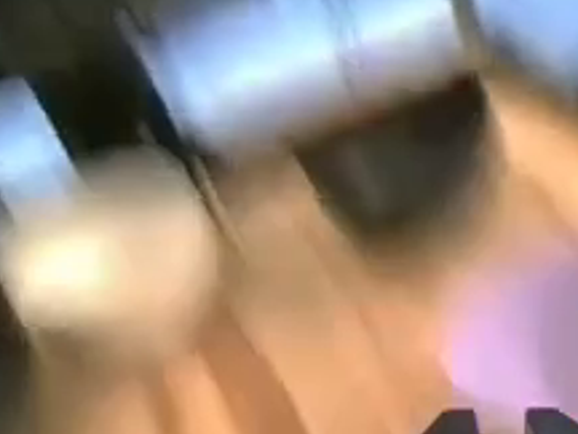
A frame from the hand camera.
Could you estimate how far the point at 218,247 is from the camera?
=> 715 mm
Tell me how far into the scene the point at 148,229 sits, measured from the camera.
=> 700 mm
How much farther from the viewer is the point at 105,349 than the point at 413,344?
=> 101 mm
As seen in the photo, which lies farther from the camera: the point at 108,371 or the point at 330,400?
=> the point at 108,371
